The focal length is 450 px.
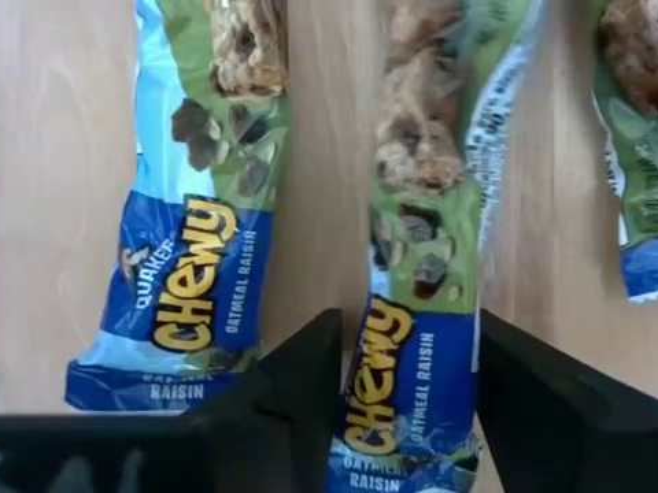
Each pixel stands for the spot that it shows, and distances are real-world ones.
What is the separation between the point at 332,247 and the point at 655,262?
0.07 meters

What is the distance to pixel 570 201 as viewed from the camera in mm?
85

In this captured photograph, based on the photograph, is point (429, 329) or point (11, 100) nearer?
point (429, 329)

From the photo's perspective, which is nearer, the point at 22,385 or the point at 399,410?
the point at 399,410

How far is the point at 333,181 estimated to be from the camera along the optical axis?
90 mm

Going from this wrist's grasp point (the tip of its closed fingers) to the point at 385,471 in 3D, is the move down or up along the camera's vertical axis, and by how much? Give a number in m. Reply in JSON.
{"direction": "down", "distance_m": 0.020}

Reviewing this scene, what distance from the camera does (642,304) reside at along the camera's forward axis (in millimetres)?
87

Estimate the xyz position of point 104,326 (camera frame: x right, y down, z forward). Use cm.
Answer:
(-3.9, 1.4, 7.9)

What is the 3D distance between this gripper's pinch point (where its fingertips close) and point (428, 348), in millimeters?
35

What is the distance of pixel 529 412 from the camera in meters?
0.07

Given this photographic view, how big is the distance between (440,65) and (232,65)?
0.04 metres

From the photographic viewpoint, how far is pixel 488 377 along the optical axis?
8.2cm

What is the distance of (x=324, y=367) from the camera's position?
7.8 cm

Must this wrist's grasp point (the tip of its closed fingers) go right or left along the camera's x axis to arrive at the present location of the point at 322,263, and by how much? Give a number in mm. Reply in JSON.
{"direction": "left", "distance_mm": 19}

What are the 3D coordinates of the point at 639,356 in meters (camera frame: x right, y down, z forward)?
(0.067, 0.024, 0.090)

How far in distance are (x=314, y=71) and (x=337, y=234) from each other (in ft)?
0.11

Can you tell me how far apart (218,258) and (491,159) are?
0.162ft

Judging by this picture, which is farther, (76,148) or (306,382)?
(76,148)

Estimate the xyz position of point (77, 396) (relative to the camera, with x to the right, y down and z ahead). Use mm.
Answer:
(-43, 26, 79)

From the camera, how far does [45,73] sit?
3.82 inches

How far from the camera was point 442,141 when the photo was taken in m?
0.07

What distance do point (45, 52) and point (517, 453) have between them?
122mm

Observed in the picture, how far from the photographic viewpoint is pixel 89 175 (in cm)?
9.8

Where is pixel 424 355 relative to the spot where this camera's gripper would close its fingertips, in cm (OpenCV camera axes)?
(-0.2, -0.1, -3.5)

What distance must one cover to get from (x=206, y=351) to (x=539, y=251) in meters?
0.07
